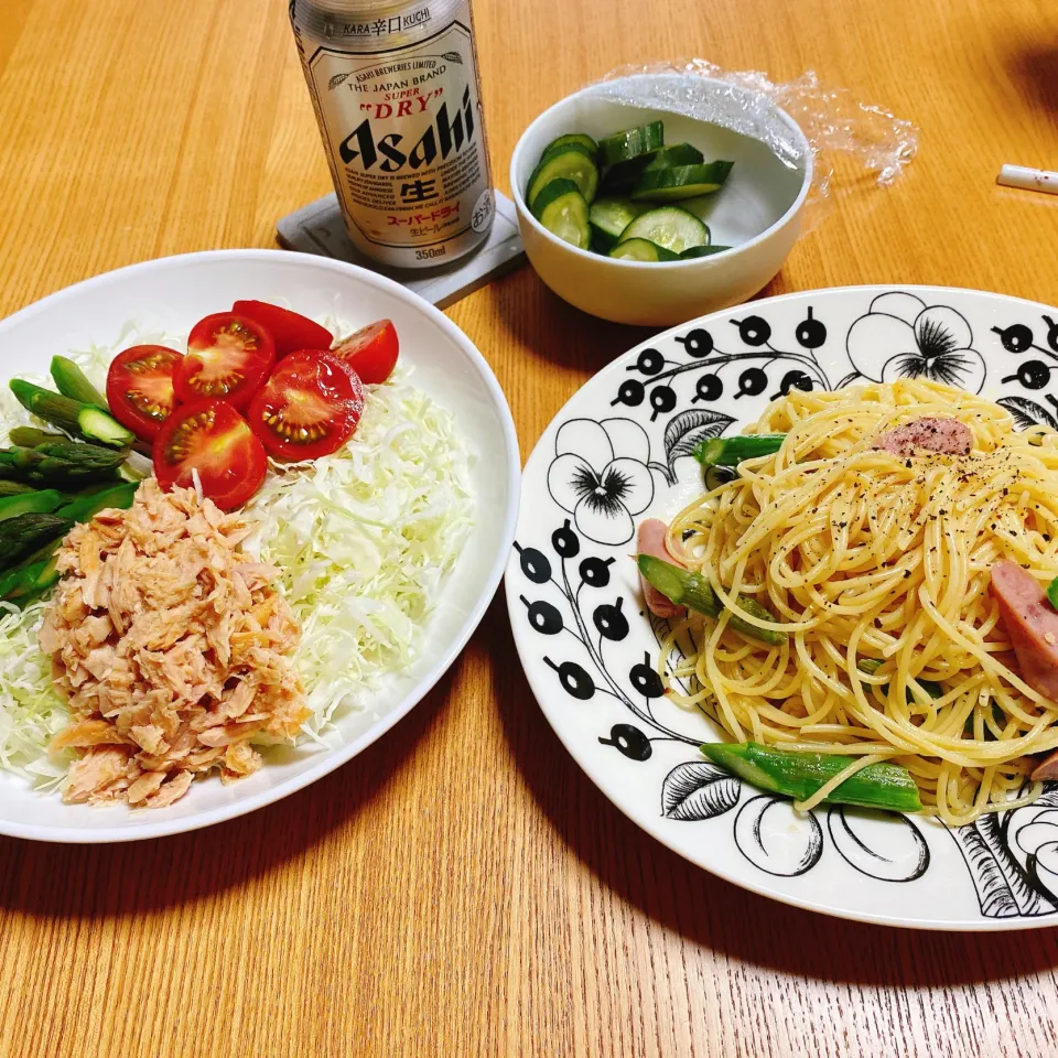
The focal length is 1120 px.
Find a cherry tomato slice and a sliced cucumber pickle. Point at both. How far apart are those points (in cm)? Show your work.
Cherry tomato slice: at (308, 406), depth ≈ 40.6 cm
Sliced cucumber pickle: at (680, 182), depth ≈ 47.3 cm
Difference in the image plane ≈ 17.7 cm
Depth difference = 47.3 - 40.6 = 6.7 cm
Straight-line distance = √(difference in the image plane² + depth difference²) = √(17.7² + 6.7²) = 18.9 cm
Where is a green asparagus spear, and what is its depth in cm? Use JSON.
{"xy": [817, 773], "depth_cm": 34.8}
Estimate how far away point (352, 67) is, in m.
0.419
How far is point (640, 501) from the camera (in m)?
0.414
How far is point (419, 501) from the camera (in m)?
0.399
